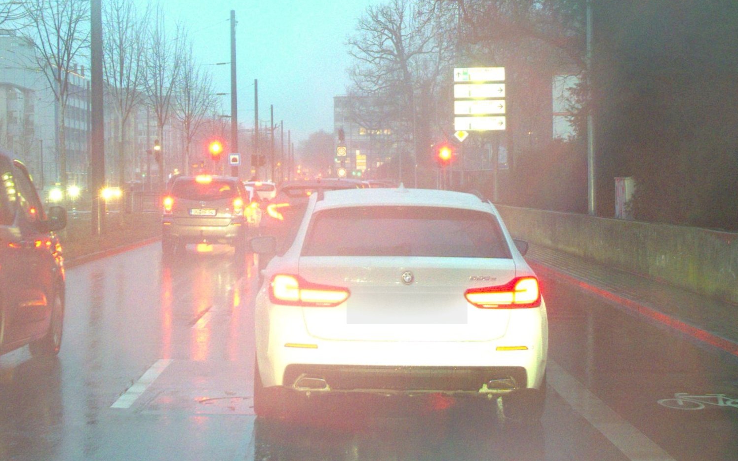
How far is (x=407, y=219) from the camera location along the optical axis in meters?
9.82

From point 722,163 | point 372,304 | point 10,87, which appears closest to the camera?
point 372,304

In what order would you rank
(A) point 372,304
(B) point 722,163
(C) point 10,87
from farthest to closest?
(B) point 722,163
(C) point 10,87
(A) point 372,304

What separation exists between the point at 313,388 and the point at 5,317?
2112 mm

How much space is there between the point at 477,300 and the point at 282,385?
1233 mm

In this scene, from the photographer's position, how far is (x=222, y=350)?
988 cm

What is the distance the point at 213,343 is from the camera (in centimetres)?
981

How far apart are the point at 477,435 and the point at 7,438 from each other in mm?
2906

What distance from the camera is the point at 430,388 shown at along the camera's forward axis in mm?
9753

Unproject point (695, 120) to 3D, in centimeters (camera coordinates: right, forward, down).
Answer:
(557, 2883, -186)

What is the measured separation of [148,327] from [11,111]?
1.58m

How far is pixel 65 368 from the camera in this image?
10598mm

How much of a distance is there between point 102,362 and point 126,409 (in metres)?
0.47

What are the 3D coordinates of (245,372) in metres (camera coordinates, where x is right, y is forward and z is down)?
(-0.72, 9.83, 0.82)

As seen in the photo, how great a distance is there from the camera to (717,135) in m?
25.6

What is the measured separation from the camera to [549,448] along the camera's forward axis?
9.74 meters

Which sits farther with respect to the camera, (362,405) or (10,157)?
(10,157)

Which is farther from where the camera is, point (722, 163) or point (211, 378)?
point (722, 163)

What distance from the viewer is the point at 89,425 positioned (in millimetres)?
10529

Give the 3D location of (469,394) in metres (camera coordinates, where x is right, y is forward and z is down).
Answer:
(0.59, 9.82, 0.94)

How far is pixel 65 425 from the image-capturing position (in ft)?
34.4

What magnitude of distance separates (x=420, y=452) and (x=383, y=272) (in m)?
1.05

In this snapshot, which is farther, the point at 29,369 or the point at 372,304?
the point at 29,369
